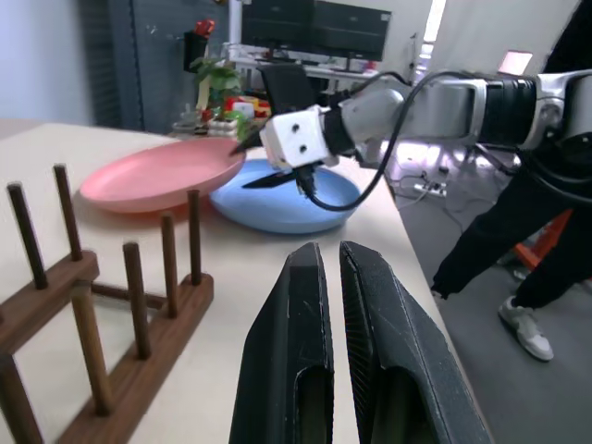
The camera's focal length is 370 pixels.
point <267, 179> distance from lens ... 42.7 cm
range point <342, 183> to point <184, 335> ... 32.5 cm
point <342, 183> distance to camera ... 51.0 cm
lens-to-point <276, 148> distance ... 34.1 cm
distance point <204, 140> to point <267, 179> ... 15.5 cm
